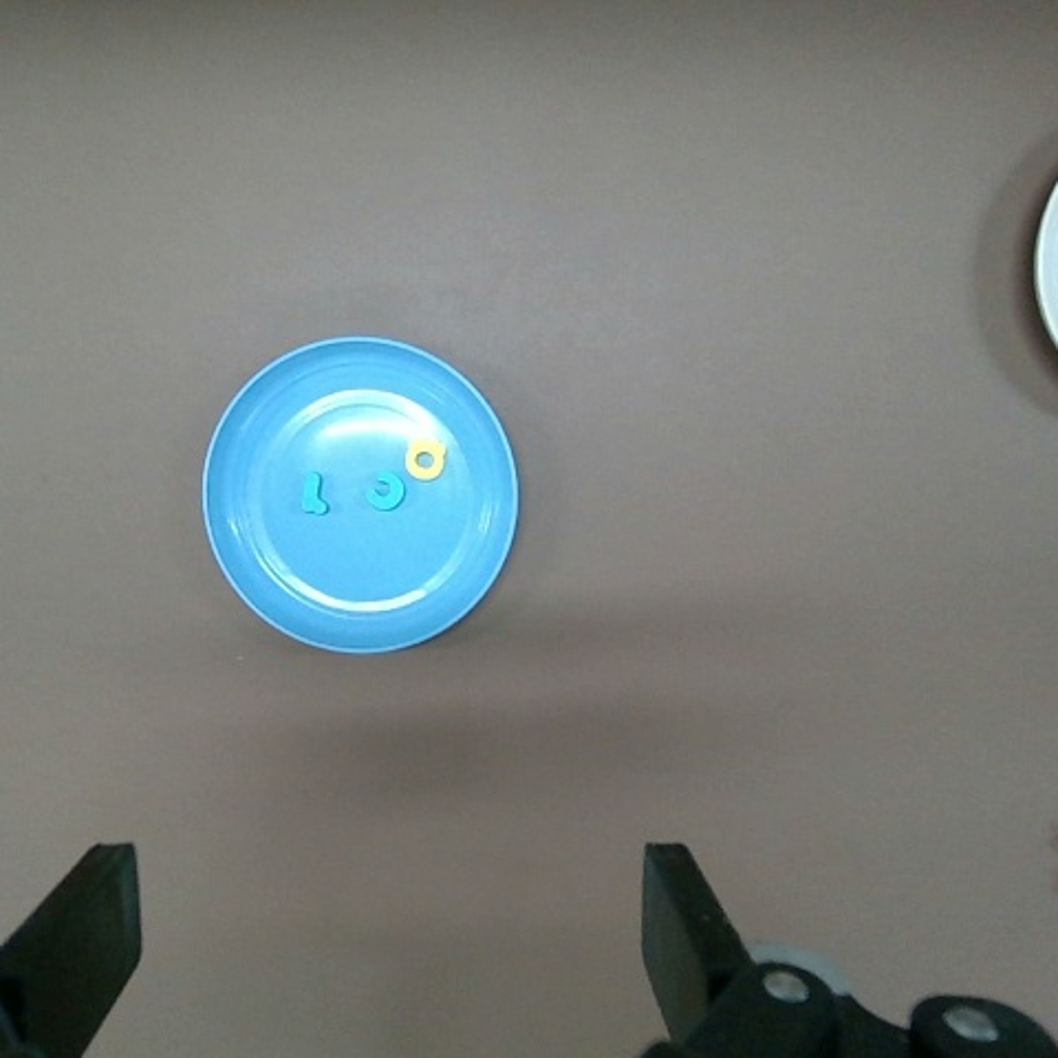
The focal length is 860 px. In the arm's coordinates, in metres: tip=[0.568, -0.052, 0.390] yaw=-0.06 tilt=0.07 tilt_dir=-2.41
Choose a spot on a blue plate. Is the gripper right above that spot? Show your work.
Blue plate: at (360, 490)
Going straight down, the gripper lands at: (462, 551)
Gap right in the image ≈ -0.065 m
Gap up in the image ≈ 0.040 m
Image right, in the arm's axes = (cos(yaw), sin(yaw)) = (cos(-0.06), sin(-0.06)) = (0.998, -0.060)
Image up, in the arm's axes = (-sin(yaw), cos(yaw)) = (0.060, 0.998)
Move = gap right · image right + gap up · image up = -0.065 · (0.998, -0.060) + 0.040 · (0.060, 0.998) = (-0.062, 0.044) m
New position = tip + move = (0.568, -0.052) + (-0.062, 0.044) = (0.506, -0.008) m
Length of the move = √((-0.062)² + 0.044²) = 0.076 m
Lined up (within 0.02 m)? 0.076 ≥ 0.02, so no
